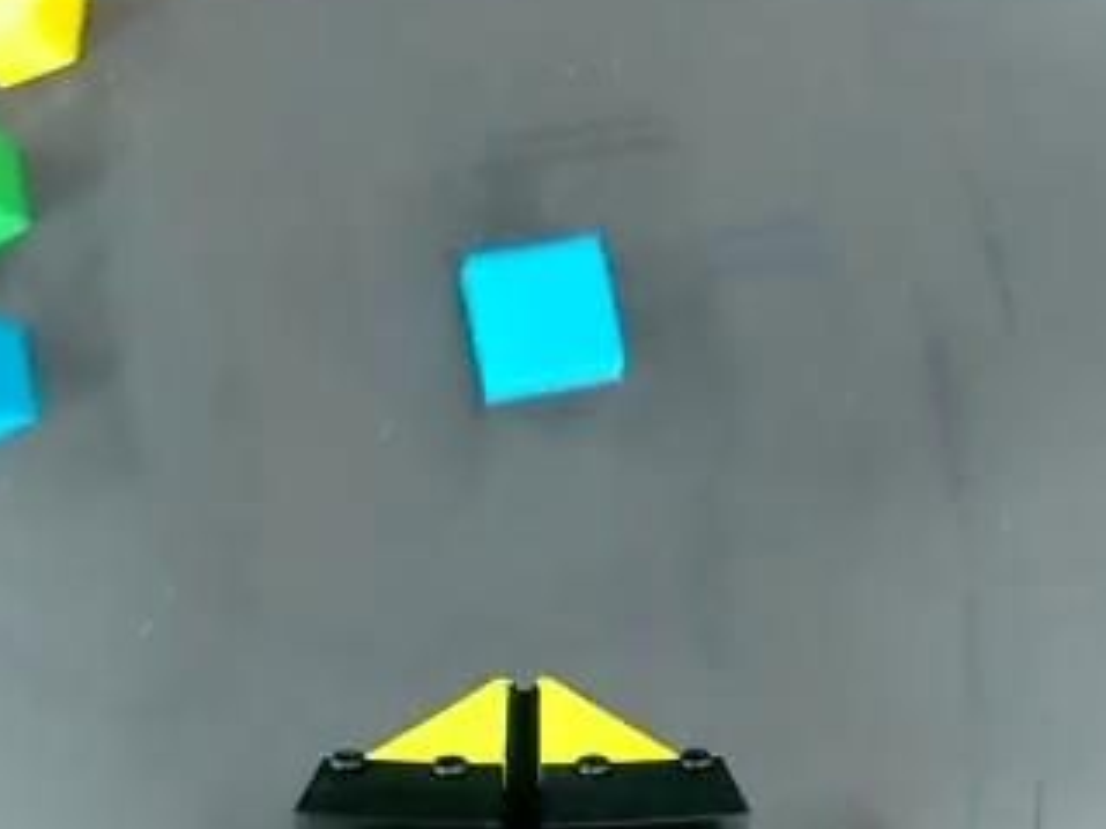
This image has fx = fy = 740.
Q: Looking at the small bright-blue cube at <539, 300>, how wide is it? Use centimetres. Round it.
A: 3
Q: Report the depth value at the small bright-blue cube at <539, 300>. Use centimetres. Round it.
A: 15
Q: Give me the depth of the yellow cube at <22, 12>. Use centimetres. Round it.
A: 14
